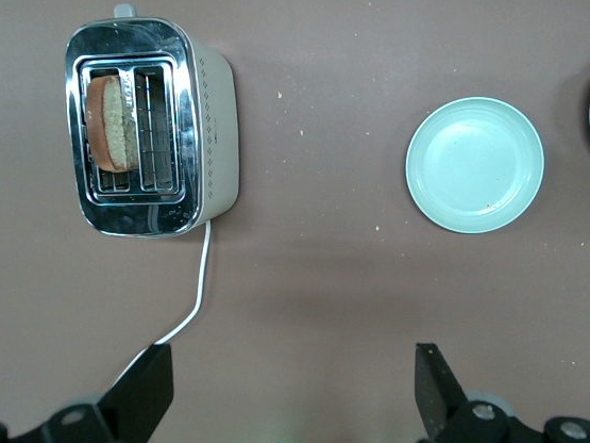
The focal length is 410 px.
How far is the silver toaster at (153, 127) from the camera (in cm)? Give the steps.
Physical span ≈ 24.1 cm
Opposite edges: (145, 19), (161, 235)
Span in pixels = √((161 - 145)² + (235 - 19)²) = 217 px
Distance = focal length · physical span / span in pixels = 410 · 24.1 / 217 = 45.5 cm
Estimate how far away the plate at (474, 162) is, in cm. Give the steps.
Physical span ≈ 19.6 cm
Opposite edges: (406, 165), (543, 165)
Span in pixels = 543 - 406 = 137 px
Distance = focal length · physical span / span in pixels = 410 · 19.6 / 137 = 58.7 cm
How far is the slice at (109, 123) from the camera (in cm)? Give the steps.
Physical span ≈ 10.0 cm
Opposite edges: (105, 77), (115, 171)
Span in pixels = √((115 - 105)² + (171 - 77)²) = 95 px
Distance = focal length · physical span / span in pixels = 410 · 10.0 / 95 = 43.2 cm
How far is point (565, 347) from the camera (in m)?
0.643
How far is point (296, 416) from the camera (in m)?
0.689
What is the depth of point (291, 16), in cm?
61.0
